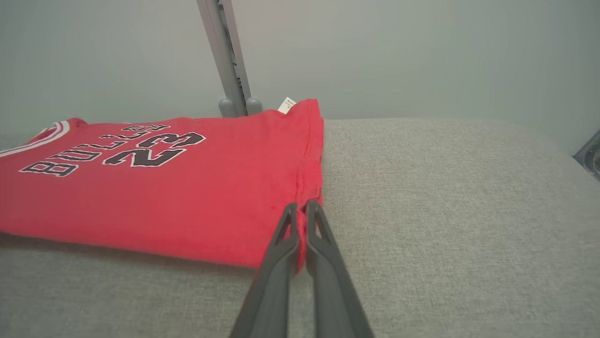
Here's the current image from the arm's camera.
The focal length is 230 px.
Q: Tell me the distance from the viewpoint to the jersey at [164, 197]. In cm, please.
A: About 17.9cm
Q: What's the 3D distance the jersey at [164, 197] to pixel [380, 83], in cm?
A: About 51.8cm
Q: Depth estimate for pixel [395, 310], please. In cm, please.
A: About 14.0cm
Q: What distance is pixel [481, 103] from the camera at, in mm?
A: About 545mm
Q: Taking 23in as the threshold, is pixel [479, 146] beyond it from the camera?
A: Nope
